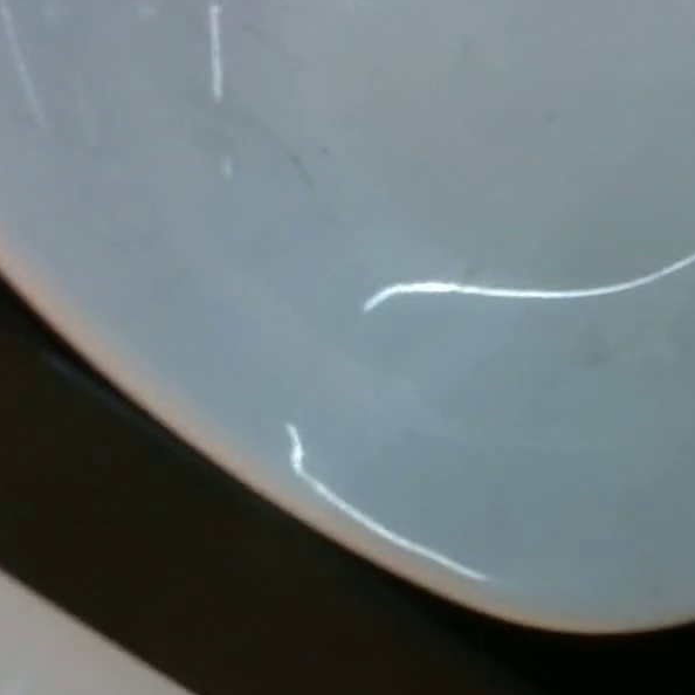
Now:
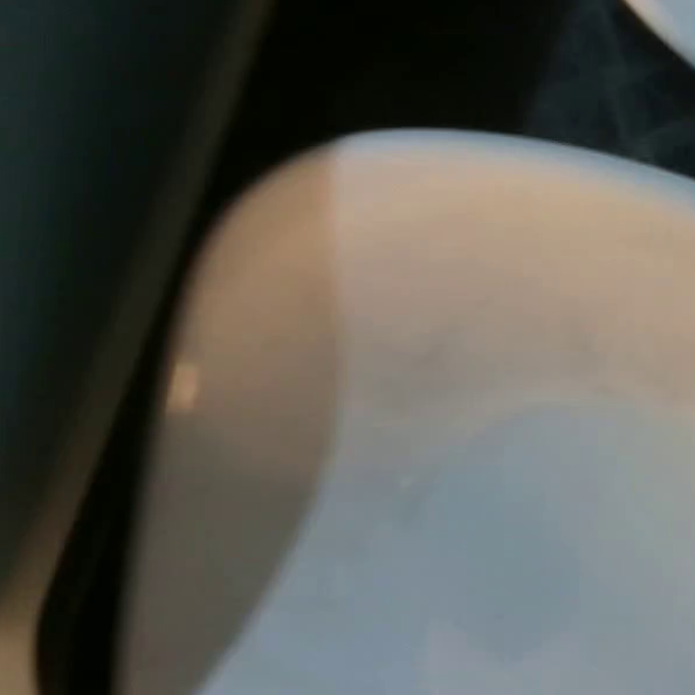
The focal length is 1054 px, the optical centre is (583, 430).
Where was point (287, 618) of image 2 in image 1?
out of view
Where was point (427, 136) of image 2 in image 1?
out of view
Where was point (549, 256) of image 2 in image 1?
out of view
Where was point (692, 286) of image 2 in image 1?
out of view
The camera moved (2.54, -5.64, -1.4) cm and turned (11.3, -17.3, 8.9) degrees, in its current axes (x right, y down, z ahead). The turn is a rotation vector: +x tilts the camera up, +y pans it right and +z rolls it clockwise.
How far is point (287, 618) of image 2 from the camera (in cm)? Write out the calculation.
In image 1: out of view, so can't triangulate
Estimated depth ~ 14.3 cm
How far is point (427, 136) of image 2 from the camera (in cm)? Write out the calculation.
In image 1: out of view, so can't triangulate
Estimated depth ~ 11.6 cm
